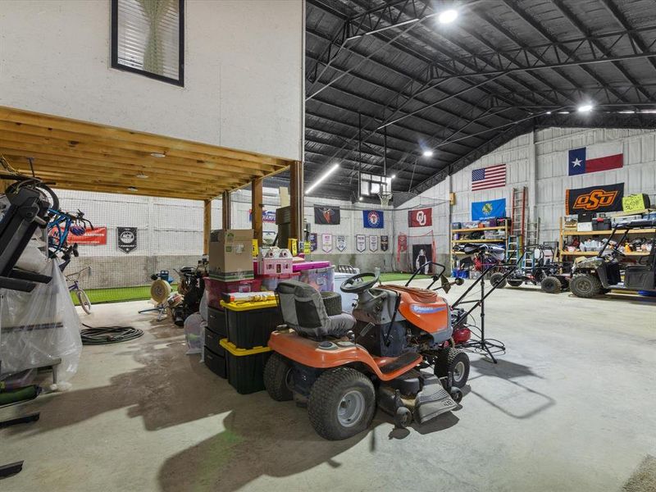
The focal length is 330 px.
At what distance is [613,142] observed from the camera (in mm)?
11586

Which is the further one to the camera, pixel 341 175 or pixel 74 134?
pixel 341 175

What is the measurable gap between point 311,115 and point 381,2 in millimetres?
4727

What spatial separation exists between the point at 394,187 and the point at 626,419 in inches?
662

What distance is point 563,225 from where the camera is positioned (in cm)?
1155

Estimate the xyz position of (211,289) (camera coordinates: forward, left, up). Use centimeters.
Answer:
(379, 133, -50)

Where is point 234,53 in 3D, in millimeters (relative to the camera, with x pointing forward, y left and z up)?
(4539, 1285, 2633)

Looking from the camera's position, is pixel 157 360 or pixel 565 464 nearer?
pixel 565 464

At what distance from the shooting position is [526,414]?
257cm

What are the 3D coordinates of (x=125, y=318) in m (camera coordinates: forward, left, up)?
(6.32, 3.85, -1.38)

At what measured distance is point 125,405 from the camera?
279 centimetres

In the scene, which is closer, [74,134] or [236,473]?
[236,473]

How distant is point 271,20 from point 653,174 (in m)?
12.7

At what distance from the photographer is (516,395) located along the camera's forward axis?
290 cm

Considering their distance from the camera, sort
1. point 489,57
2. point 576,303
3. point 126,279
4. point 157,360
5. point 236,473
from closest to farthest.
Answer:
point 236,473
point 157,360
point 576,303
point 489,57
point 126,279

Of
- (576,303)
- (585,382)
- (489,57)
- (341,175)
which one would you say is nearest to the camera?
(585,382)

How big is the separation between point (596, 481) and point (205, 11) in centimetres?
585

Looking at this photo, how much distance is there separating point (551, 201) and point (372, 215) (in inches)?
330

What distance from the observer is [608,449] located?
212 centimetres

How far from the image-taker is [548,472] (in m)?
1.90

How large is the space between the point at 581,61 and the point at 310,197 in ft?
36.7

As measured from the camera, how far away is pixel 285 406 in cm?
274

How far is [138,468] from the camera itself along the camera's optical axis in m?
1.93
